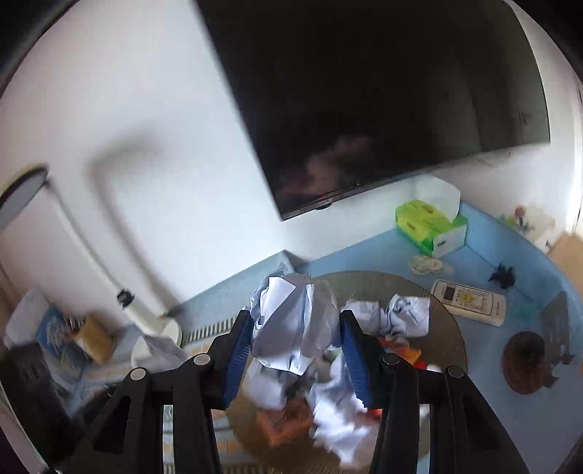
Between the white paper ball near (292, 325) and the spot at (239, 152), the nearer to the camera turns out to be the white paper ball near (292, 325).
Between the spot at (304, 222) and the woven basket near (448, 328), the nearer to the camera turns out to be the woven basket near (448, 328).
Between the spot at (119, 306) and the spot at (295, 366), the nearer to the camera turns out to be the spot at (295, 366).
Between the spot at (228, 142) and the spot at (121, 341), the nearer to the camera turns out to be the spot at (228, 142).
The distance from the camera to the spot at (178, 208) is 369 mm.
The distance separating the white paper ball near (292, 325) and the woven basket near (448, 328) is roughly 175 mm.
